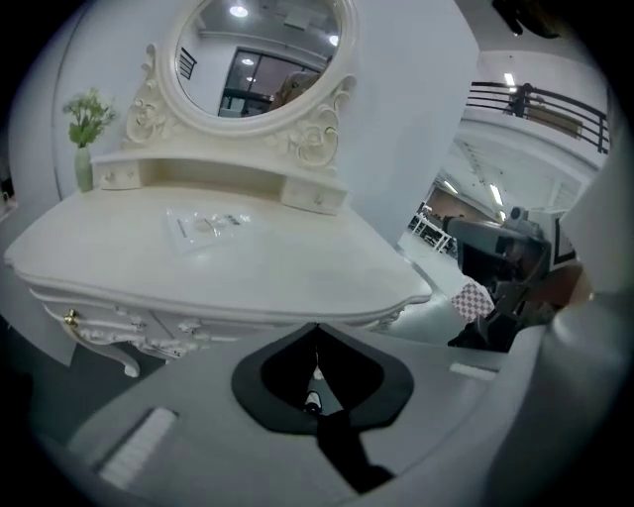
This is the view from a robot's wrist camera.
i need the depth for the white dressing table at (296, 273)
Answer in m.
0.21
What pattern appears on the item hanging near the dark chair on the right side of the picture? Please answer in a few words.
A checkered pattern
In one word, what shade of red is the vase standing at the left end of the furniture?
Green
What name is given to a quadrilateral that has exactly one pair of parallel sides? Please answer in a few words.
A trapezium, or trapezoid
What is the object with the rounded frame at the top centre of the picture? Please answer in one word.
Mirror
